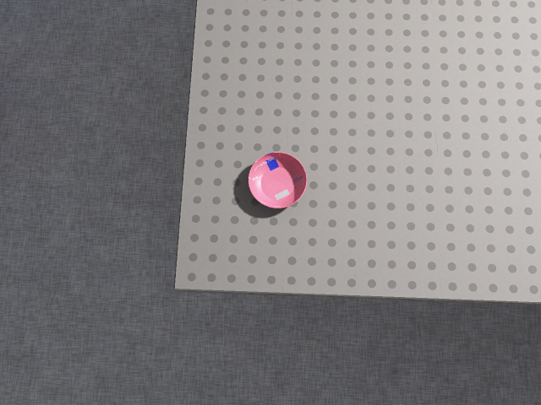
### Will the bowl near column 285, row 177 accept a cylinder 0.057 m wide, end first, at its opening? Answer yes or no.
Yes

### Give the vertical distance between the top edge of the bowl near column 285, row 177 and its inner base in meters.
~0.020 m

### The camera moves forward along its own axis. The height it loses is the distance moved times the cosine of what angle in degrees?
~14 degrees

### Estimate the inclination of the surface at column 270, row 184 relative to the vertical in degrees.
~90 degrees

